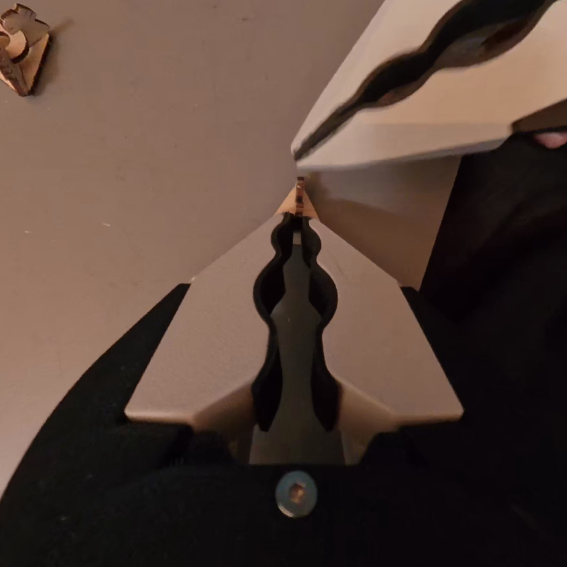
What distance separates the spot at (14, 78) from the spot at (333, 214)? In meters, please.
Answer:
About 0.135 meters.
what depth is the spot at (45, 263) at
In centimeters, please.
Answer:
About 14.0 centimeters.
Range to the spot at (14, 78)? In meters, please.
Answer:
The depth is 0.132 meters.
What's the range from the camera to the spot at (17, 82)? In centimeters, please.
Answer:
The spot at (17, 82) sits about 13.4 centimeters away.
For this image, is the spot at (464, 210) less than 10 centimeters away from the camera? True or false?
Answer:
false
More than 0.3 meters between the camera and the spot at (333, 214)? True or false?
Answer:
false
